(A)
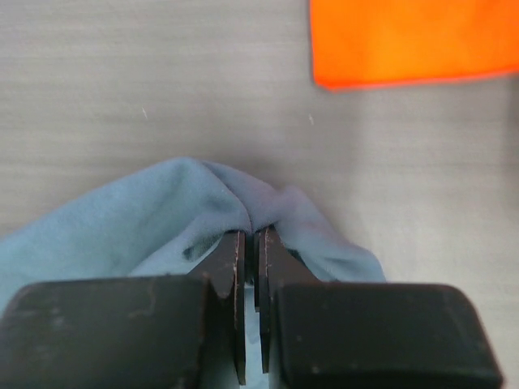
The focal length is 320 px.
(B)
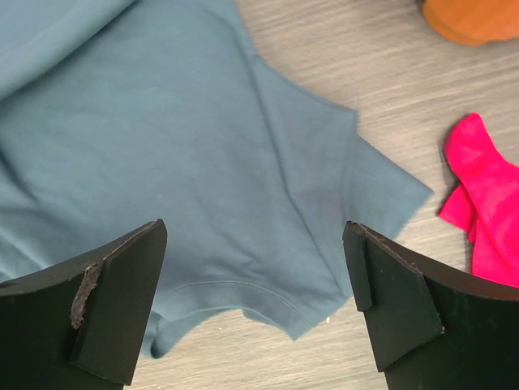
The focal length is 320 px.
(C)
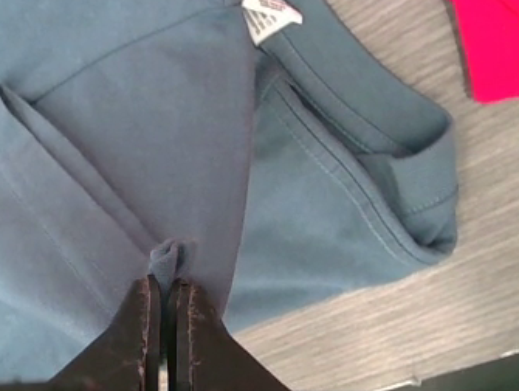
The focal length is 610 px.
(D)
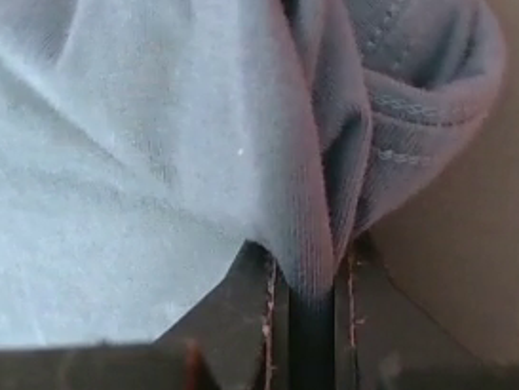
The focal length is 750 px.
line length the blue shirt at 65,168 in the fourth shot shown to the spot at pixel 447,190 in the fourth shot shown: 9.1cm
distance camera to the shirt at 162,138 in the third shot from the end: 33.0cm
